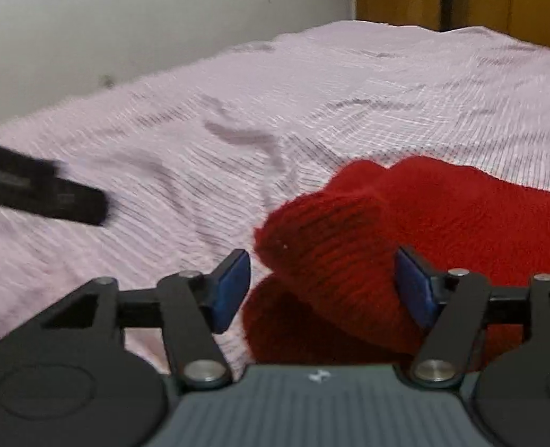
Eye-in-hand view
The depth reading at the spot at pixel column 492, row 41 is 1.06 meters.
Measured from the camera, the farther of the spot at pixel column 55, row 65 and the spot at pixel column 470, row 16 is the spot at pixel column 470, row 16.
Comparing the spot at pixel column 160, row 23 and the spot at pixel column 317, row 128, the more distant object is the spot at pixel column 160, row 23.
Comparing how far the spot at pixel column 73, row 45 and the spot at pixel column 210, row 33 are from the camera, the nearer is the spot at pixel column 73, row 45.
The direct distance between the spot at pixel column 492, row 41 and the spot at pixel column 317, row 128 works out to 0.97 meters.
